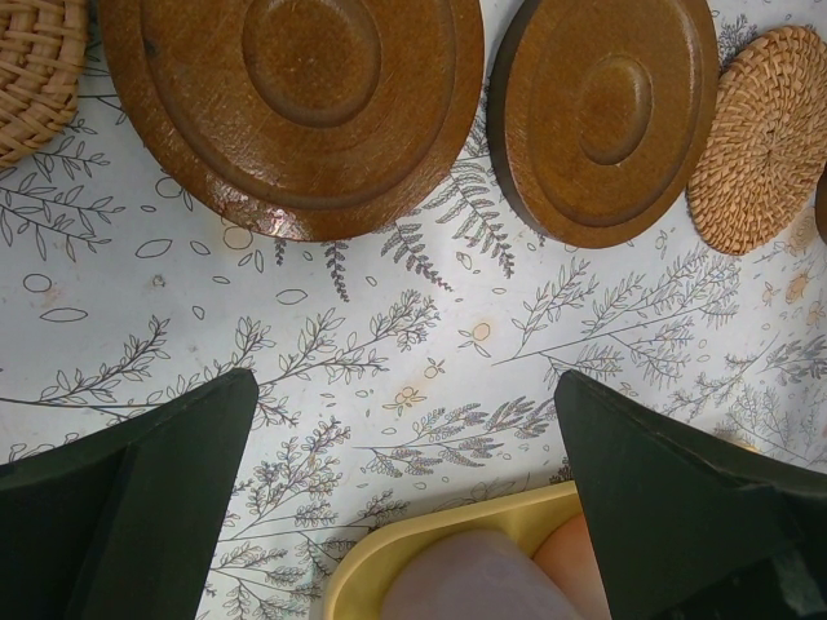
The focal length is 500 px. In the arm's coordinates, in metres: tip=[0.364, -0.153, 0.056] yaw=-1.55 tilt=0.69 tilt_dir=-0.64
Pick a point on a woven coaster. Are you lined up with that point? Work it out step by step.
Woven coaster: pixel (756, 175)
Where the gripper would land if it went straight down: (350, 328)
Gap right in the image ≈ 0.212 m
Gap up in the image ≈ 0.051 m
Image right, in the arm's axes = (cos(yaw), sin(yaw)) = (cos(-1.55), sin(-1.55)) = (0.021, -1.000)
Image up, in the arm's axes = (-sin(yaw), cos(yaw)) = (1.000, 0.021)
Move = gap right × image right + gap up × image up = 0.212 × (0.021, -1.000) + 0.051 × (1.000, 0.021) = (0.055, -0.211) m
New position = tip + move = (0.364, -0.153) + (0.055, -0.211) = (0.419, -0.364) m
Length of the move = √(0.055² + (-0.211)²) = 0.218 m
Lined up (within 0.02 m)? 0.218 ≥ 0.02, so no
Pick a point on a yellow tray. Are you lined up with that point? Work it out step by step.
Yellow tray: pixel (530, 516)
Where the gripper would land if it went straight down: (350, 328)
Gap right in the image ≈ 0.094 m
Gap up in the image ≈ -0.122 m
Image right, in the arm's axes = (cos(yaw), sin(yaw)) = (cos(-1.55), sin(-1.55)) = (0.021, -1.000)
Image up, in the arm's axes = (-sin(yaw), cos(yaw)) = (1.000, 0.021)
Move = gap right × image right + gap up × image up = 0.094 × (0.021, -1.000) + (-0.122) × (1.000, 0.021) = (-0.120, -0.097) m
New position = tip + move = (0.364, -0.153) + (-0.120, -0.097) = (0.244, -0.250) m
Length of the move = √((-0.120)² + (-0.097)²) = 0.154 m
Lined up (within 0.02 m)? 0.154 ≥ 0.02, so no
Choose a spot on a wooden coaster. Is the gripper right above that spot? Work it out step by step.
Wooden coaster: pixel (308, 116)
Where the gripper would land if it went straight down: (350, 328)
Gap right in the image ≈ -0.013 m
Gap up in the image ≈ 0.073 m
Image right, in the arm's axes = (cos(yaw), sin(yaw)) = (cos(-1.55), sin(-1.55)) = (0.021, -1.000)
Image up, in the arm's axes = (-sin(yaw), cos(yaw)) = (1.000, 0.021)
Move = gap right × image right + gap up × image up = -0.013 × (0.021, -1.000) + 0.073 × (1.000, 0.021) = (0.073, 0.015) m
New position = tip + move = (0.364, -0.153) + (0.073, 0.015) = (0.437, -0.138) m
Length of the move = √(0.073² + 0.015²) = 0.075 m
Lined up (within 0.02 m)? 0.075 ≥ 0.02, so no
